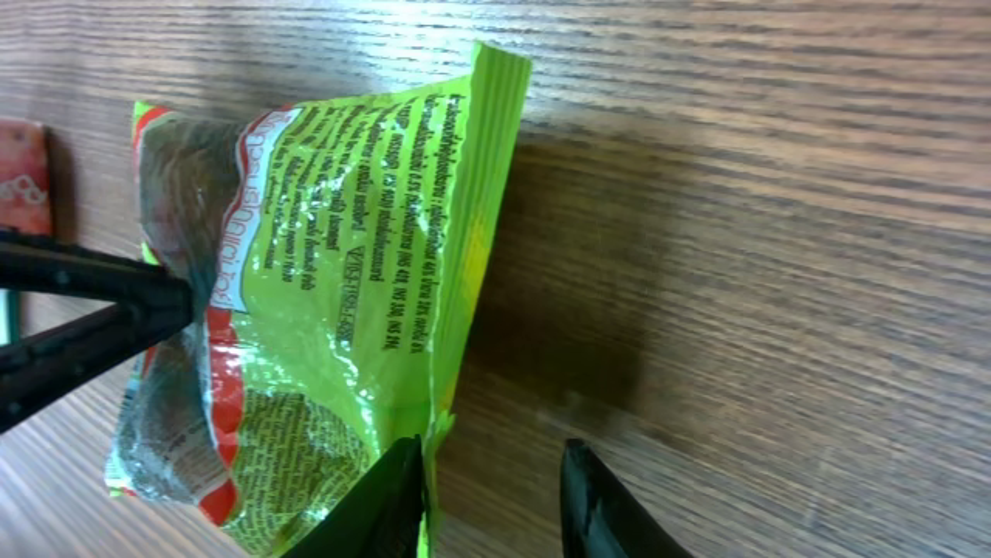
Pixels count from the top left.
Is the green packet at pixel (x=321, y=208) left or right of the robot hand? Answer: left
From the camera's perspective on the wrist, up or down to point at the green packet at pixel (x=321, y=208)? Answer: up
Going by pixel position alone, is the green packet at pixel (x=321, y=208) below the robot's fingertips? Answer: no
